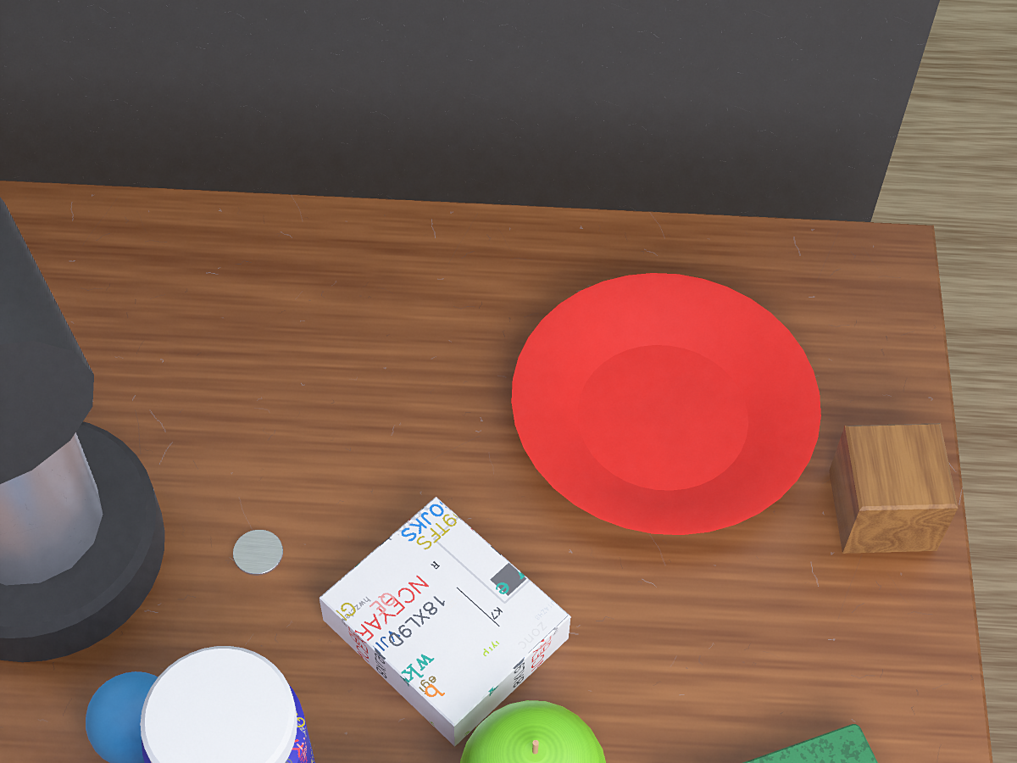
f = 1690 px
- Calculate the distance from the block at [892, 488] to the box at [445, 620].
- around 221 millimetres
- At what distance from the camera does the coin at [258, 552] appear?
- around 831 millimetres
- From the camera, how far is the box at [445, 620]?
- around 786 millimetres
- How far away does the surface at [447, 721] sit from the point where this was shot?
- around 760 millimetres
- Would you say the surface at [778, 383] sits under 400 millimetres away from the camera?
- no
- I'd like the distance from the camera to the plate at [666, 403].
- around 878 millimetres
